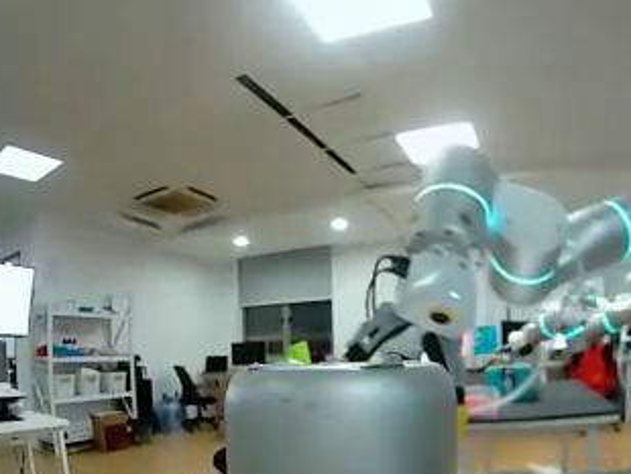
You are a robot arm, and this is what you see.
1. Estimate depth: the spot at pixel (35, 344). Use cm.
Estimated at 386.3cm.
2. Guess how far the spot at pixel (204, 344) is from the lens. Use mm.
5877mm from the camera.
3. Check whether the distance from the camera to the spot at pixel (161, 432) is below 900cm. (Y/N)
Y
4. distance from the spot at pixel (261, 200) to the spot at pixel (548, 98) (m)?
roughly 2.876m
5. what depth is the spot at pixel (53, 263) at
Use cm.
427.7cm or so.
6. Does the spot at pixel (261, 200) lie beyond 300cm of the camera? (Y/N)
Y
